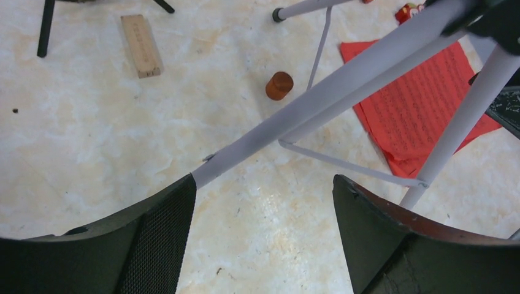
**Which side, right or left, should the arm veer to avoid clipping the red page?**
left

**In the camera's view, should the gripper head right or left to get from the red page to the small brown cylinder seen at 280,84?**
left

